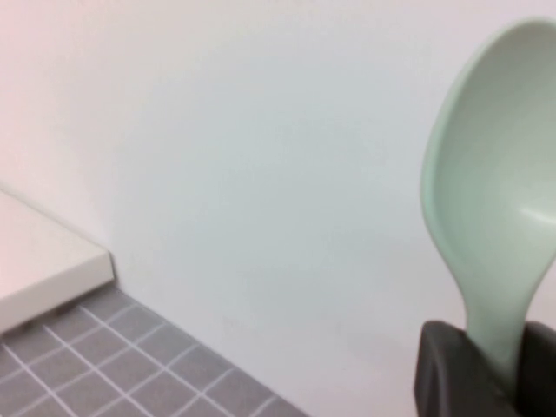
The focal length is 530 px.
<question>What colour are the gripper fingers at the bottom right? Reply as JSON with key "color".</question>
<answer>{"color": "black"}</answer>
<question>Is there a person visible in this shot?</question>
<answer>No, there's no person in view.</answer>
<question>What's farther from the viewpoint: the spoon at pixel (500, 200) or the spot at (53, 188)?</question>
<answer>the spot at (53, 188)</answer>
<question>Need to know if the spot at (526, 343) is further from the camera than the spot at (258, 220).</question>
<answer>no</answer>
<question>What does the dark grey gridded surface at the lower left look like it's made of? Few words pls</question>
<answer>Tiles with lighter grout lines</answer>
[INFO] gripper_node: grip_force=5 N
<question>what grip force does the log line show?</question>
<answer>The log shows a grip force of 5 N.</answer>
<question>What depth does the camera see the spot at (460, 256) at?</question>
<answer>Maybe 0.117 m.</answer>
